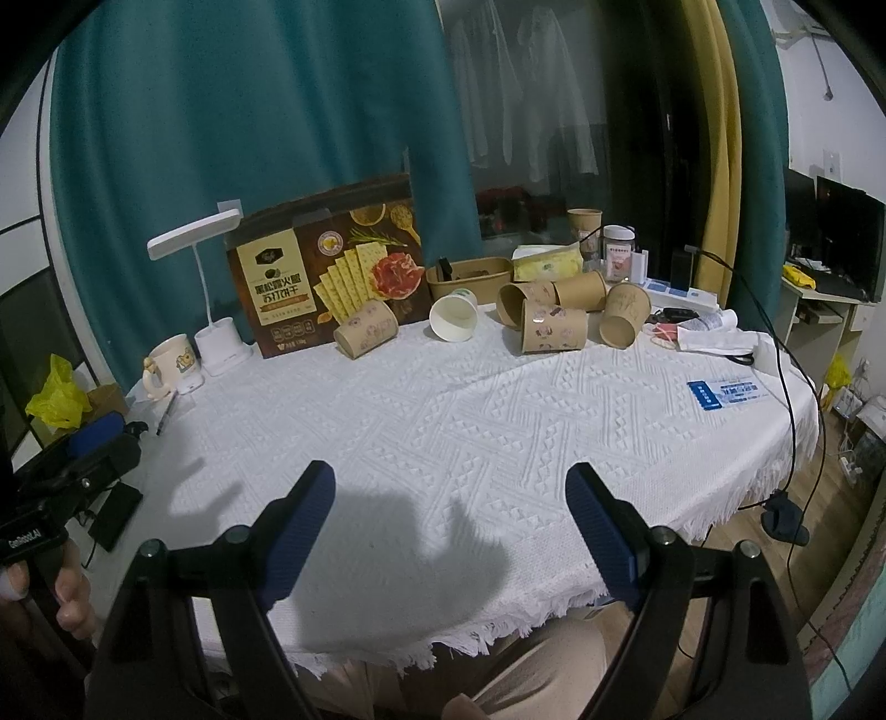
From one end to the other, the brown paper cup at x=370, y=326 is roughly 96 mm.
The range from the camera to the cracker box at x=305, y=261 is 511 mm.
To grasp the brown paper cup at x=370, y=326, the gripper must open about 62 mm.
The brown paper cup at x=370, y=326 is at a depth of 514 mm.
